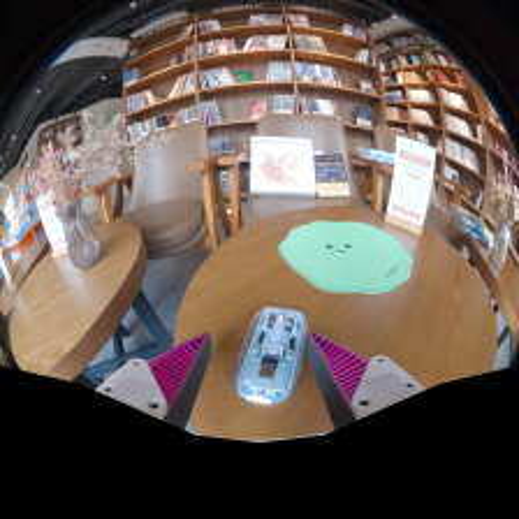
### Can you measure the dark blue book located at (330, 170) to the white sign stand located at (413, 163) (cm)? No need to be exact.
56 centimetres

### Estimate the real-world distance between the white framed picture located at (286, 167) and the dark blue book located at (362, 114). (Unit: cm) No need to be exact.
149 centimetres

